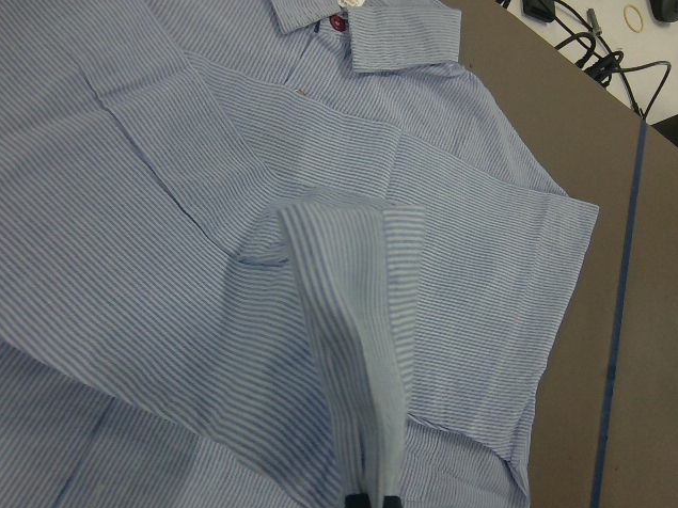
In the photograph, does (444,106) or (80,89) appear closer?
(80,89)

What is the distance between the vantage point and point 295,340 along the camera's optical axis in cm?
18.9

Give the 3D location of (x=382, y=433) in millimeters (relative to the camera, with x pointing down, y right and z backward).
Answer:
(56, 14, -155)

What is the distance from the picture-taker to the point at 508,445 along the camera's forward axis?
0.348 m

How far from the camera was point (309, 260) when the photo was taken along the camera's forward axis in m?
0.162

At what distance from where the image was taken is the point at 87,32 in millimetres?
269

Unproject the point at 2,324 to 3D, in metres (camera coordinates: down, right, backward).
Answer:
(0.033, -0.156, -0.229)

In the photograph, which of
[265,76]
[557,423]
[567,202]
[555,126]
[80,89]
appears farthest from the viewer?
[555,126]

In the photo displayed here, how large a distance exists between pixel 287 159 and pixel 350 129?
0.054 m

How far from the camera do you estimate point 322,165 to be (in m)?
0.325

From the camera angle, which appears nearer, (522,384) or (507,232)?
(522,384)

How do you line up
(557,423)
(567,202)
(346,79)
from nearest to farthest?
(346,79) < (557,423) < (567,202)

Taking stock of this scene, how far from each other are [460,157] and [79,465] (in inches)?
12.45

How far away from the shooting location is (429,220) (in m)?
0.353

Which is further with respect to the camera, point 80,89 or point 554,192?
point 554,192

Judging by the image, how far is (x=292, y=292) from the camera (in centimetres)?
20.7

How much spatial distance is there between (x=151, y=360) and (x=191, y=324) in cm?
2.7

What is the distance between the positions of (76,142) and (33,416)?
0.137m

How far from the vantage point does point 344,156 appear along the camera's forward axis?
333 millimetres

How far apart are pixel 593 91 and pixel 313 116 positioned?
31.0 cm

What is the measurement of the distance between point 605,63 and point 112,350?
0.577 metres

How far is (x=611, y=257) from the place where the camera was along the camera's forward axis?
449 mm

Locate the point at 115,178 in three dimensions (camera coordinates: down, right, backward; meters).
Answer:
(-0.040, -0.118, -0.264)
